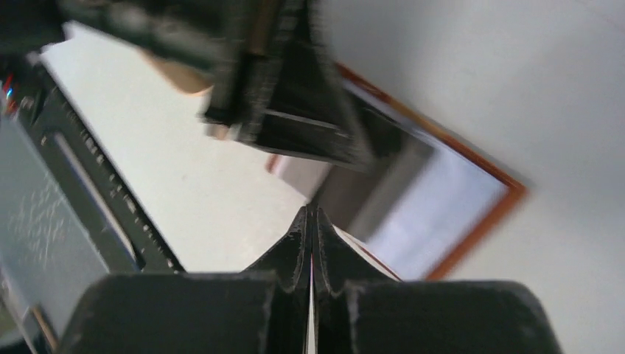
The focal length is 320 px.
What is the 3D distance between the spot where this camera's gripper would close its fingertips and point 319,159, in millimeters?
55

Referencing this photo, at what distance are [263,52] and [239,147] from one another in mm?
147

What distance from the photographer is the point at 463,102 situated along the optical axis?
193 mm

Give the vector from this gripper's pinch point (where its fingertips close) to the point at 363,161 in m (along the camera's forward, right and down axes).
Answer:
(0.053, 0.032, -0.027)

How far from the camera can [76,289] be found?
499mm

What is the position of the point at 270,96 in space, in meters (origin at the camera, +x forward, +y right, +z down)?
(0.166, -0.023, -0.042)

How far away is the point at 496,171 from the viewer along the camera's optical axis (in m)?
0.19

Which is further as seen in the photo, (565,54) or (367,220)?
(367,220)

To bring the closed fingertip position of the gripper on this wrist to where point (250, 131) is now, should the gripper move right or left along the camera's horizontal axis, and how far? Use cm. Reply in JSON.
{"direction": "left", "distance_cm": 3.3}

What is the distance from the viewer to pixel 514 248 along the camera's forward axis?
0.20 meters

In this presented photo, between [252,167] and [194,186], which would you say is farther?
[194,186]

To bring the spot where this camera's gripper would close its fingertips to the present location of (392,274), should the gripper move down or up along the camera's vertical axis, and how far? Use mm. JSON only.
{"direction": "down", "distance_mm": 56}

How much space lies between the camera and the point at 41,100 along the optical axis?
0.44 meters

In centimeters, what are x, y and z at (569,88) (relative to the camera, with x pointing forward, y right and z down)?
(16.7, 13.5, -4.7)

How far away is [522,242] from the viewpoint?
19.2 cm

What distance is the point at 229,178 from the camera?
0.984 feet

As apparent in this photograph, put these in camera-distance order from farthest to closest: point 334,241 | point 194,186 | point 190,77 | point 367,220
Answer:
point 194,186, point 190,77, point 367,220, point 334,241

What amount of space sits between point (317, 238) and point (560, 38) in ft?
0.56

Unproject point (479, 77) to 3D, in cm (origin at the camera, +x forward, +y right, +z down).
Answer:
(18.7, 9.7, -5.9)

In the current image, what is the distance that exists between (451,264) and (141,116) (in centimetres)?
33.7

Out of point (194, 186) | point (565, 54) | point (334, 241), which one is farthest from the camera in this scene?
point (194, 186)

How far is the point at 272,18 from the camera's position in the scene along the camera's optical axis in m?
0.14

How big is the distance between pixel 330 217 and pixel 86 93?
354mm

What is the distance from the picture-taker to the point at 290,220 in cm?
27.5

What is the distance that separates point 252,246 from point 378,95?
181mm
